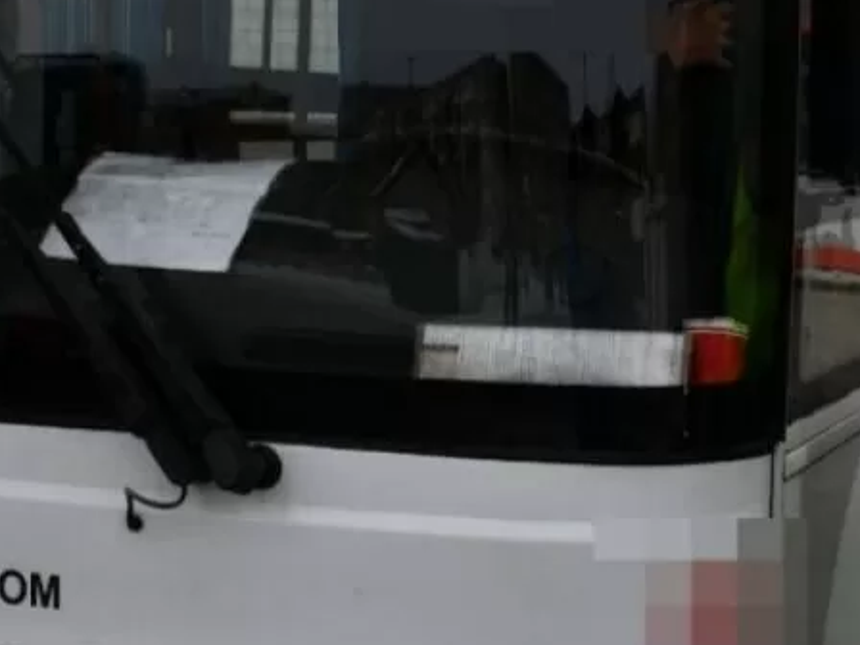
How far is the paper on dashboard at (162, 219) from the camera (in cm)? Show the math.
Endpoints: (63, 205), (254, 213)
True span: about 24.9 cm
Apparent span = sqrt((254 - 63)^2 + (213 - 205)^2) = 191 px
Focal length: about 1970 px
Distance = focal length * true span / apparent span = 1970 * 24.9 / 191 = 256.8 cm
